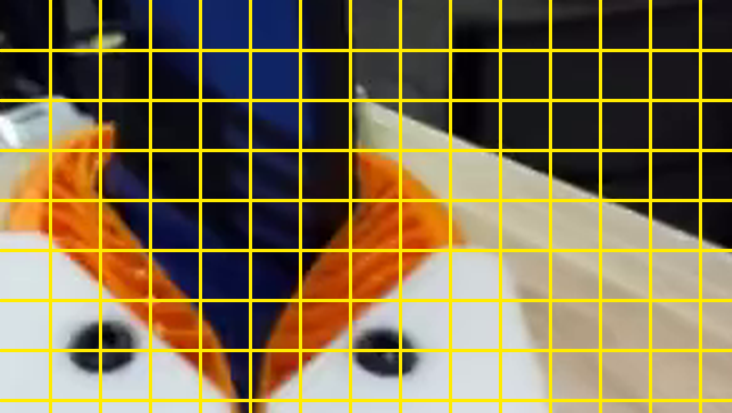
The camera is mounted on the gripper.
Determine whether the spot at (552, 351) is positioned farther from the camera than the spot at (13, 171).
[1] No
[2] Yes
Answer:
1
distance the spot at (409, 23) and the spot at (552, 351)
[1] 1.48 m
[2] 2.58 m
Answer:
2
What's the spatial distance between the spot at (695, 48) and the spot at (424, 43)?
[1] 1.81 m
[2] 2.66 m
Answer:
1
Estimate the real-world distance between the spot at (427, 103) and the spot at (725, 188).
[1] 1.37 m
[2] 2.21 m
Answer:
1
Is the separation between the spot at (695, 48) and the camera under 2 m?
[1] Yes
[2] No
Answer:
1
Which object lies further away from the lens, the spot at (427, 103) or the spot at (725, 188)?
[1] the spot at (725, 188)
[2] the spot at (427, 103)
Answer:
2
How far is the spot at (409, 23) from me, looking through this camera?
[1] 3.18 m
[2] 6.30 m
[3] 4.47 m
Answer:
1
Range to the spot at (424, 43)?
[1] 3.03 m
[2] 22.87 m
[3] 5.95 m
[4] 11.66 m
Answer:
1
